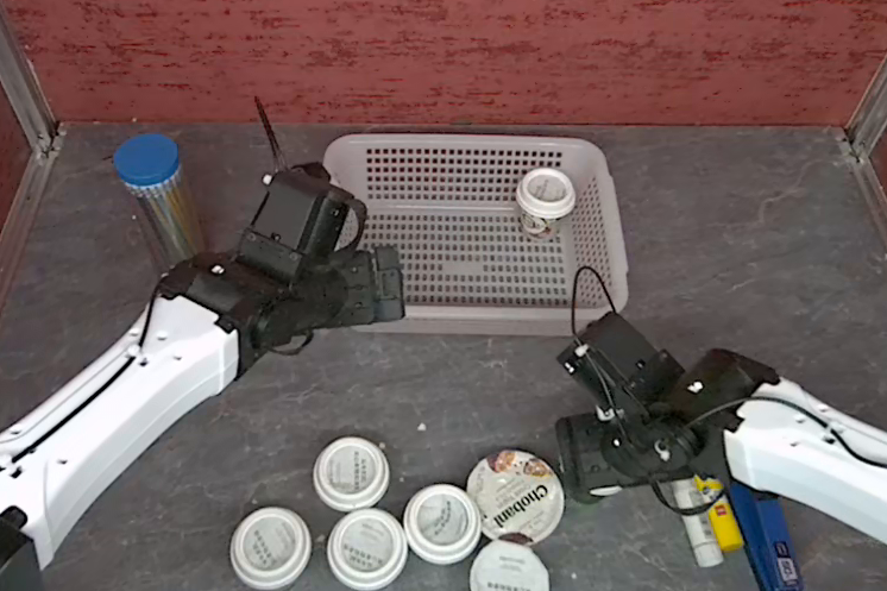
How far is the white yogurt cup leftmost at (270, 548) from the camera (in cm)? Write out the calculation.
Edges: (232, 529), (309, 567)
True span ≈ 8.1 cm
Span in pixels = √((309 − 232)² + (567 − 529)²) = 86 px
Focal length ≈ 860 px
Depth = focal length × true span / span in pixels = 860 × 8.1 / 86 = 81.0 cm
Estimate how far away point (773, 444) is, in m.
0.549
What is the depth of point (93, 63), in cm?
118.5
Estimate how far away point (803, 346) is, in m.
1.020
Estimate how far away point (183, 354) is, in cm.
53.7
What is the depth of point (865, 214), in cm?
116.1
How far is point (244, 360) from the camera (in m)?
0.592
